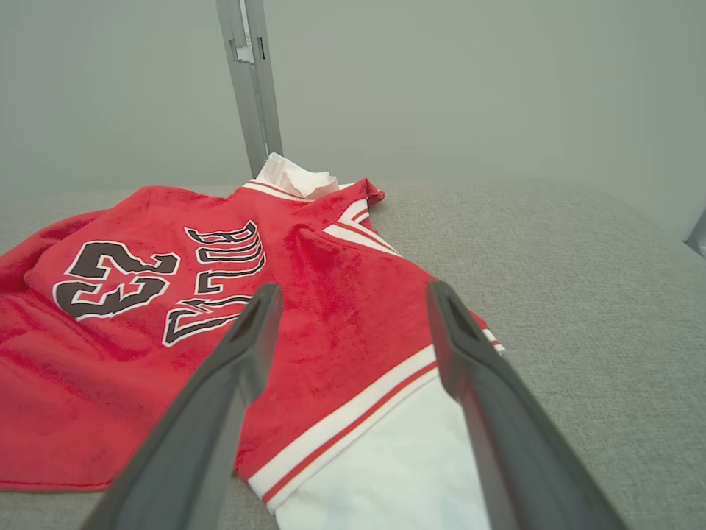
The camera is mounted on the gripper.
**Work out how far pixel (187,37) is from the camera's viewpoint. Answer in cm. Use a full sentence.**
The depth of pixel (187,37) is 56.7 cm.

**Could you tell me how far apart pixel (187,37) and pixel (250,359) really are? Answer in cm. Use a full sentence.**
In the real scene, pixel (187,37) and pixel (250,359) are separated by 66.8 cm, point to point.

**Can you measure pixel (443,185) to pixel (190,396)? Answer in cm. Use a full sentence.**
The distance from pixel (443,185) to pixel (190,396) is 39.3 cm.

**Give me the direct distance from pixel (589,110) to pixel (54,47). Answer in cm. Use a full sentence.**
A string stretched from pixel (589,110) to pixel (54,47) would measure 93.8 cm.

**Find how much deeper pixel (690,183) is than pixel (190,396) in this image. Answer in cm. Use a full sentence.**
How much farther pixel (690,183) is than pixel (190,396) from the camera: 69.2 cm.

